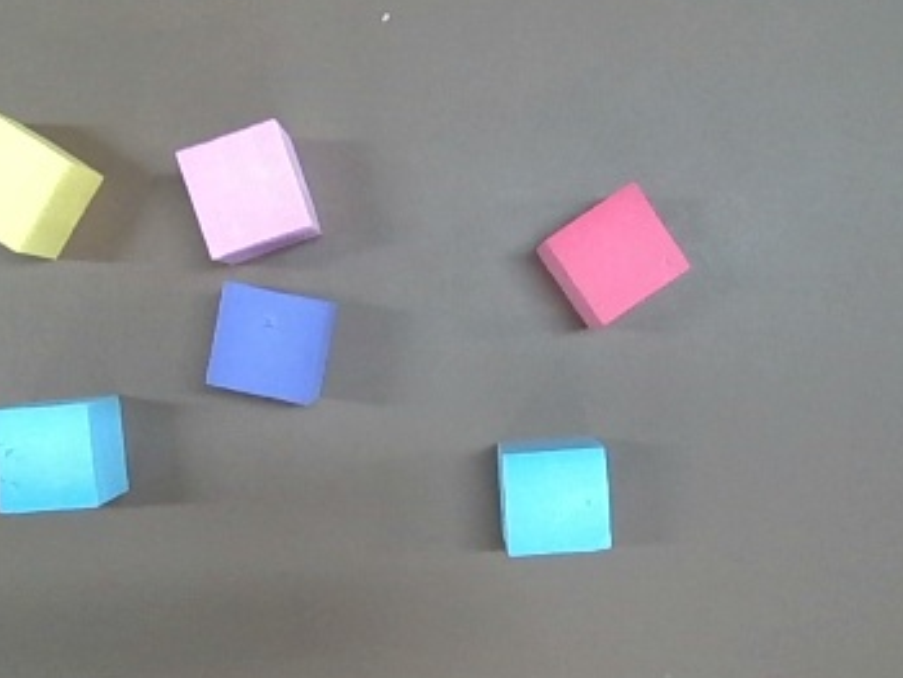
Hey, how wide's the purple block at pixel <272, 344> in inches?
About 2.6 inches
Between the purple block at pixel <272, 344> and the pink block at pixel <248, 194>, how far is it in inches?
About 3.3 inches
The purple block at pixel <272, 344> — depth in inches?
About 22.3 inches
